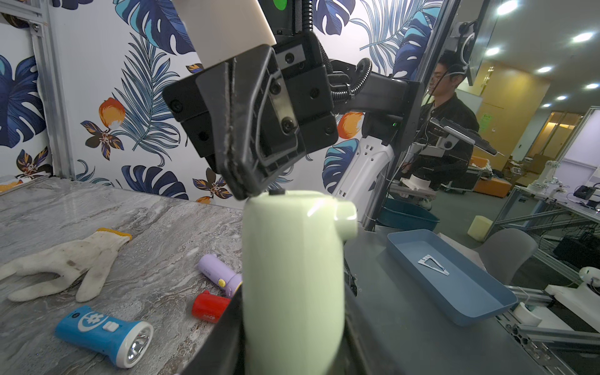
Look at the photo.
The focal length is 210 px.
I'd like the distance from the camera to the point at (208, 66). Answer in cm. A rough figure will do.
12 centimeters

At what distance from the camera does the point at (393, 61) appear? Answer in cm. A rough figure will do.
59 centimeters

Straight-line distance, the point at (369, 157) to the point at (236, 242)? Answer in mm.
389 millimeters

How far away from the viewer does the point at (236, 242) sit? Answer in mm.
552 millimeters

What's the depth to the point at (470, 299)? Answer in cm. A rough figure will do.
51 centimeters

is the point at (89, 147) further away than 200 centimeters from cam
no

